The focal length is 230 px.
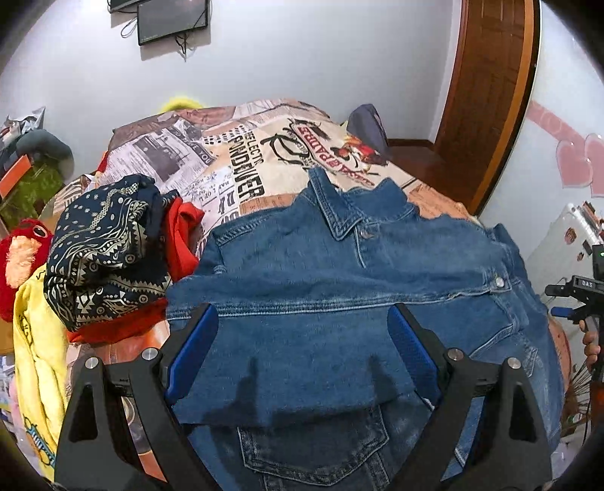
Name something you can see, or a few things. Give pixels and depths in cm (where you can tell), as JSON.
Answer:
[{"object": "yellow cloth", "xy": [36, 340]}, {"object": "white wall", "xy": [302, 57], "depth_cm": 106.6}, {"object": "denim jacket", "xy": [339, 272], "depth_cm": 24.7}, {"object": "dark blue patterned cloth", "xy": [105, 249], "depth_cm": 18.4}]

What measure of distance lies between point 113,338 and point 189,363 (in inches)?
10.84

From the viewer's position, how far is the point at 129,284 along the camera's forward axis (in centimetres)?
21.0

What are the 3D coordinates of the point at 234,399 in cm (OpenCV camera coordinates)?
(-5.3, 12.0, 14.5)

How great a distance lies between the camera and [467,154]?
1469 millimetres

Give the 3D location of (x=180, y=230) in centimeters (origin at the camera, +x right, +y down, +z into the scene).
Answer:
(-16.8, -1.9, 28.7)

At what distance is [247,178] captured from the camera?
373mm

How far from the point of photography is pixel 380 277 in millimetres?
257

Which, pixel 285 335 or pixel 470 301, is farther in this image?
pixel 470 301

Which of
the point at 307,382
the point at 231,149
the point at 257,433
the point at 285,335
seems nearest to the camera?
the point at 257,433

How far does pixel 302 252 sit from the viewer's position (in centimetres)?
27.7

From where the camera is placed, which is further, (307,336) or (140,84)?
(140,84)

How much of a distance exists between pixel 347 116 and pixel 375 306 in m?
1.62

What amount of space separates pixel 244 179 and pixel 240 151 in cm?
16.6

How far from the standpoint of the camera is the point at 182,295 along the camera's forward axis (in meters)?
0.20

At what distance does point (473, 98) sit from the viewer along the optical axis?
46.42 inches

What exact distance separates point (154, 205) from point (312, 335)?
9.39 inches

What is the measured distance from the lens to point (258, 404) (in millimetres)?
143
